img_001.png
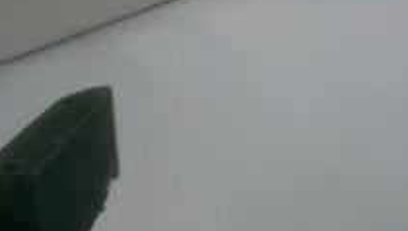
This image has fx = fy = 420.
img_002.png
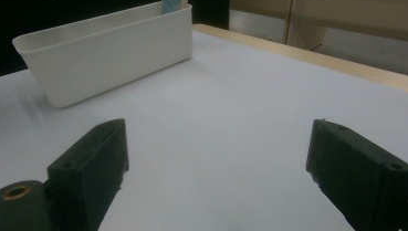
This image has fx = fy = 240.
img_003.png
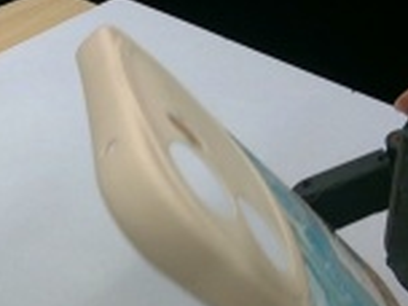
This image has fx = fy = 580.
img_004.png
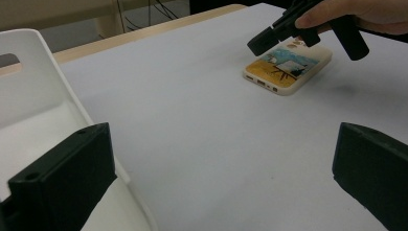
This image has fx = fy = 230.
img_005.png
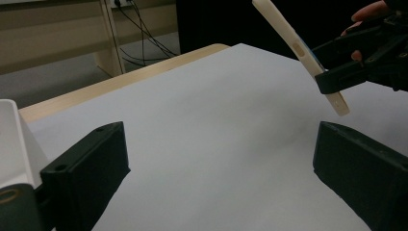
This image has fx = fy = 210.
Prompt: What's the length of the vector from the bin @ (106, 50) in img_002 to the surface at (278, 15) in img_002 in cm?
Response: 168.4

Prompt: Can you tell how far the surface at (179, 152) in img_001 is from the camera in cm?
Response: 27.0

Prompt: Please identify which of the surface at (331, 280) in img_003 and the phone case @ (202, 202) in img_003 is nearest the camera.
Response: phone case @ (202, 202) in img_003

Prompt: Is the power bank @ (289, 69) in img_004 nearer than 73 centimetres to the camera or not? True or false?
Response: true

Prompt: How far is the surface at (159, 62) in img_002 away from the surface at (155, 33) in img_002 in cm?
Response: 5.1

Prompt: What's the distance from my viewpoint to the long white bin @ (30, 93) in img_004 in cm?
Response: 26.6

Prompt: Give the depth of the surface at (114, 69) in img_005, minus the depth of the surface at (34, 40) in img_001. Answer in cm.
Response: 139.3

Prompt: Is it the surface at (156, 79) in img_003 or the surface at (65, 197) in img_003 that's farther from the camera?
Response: surface at (65, 197) in img_003

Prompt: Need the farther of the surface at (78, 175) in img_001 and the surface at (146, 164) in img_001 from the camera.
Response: surface at (146, 164) in img_001

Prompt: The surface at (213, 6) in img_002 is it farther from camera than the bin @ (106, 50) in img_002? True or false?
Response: true

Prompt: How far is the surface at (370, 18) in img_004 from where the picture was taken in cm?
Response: 24.5

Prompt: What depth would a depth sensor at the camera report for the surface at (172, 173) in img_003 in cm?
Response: 10.2

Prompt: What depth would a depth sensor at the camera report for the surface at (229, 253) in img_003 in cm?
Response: 10.4

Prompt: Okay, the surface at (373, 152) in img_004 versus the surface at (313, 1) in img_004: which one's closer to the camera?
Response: surface at (373, 152) in img_004

